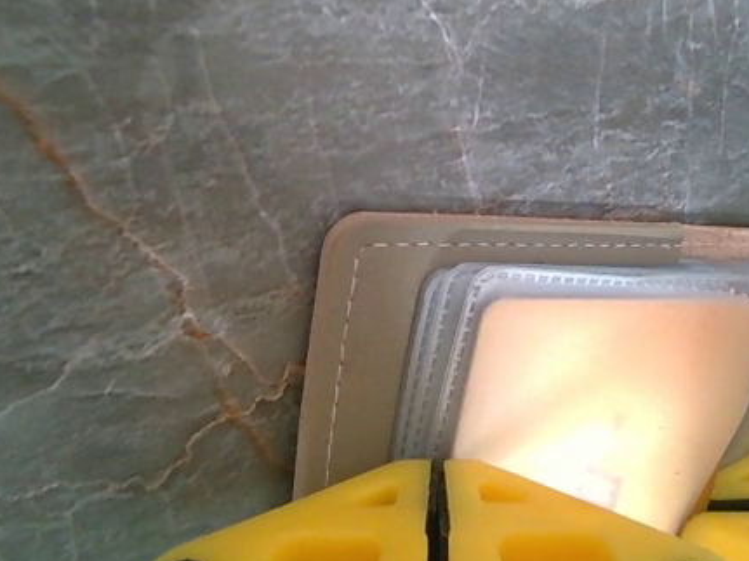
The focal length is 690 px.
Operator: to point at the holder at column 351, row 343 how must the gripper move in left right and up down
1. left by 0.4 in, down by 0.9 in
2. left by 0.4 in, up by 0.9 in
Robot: 2
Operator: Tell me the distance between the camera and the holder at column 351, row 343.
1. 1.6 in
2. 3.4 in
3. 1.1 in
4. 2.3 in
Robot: 2
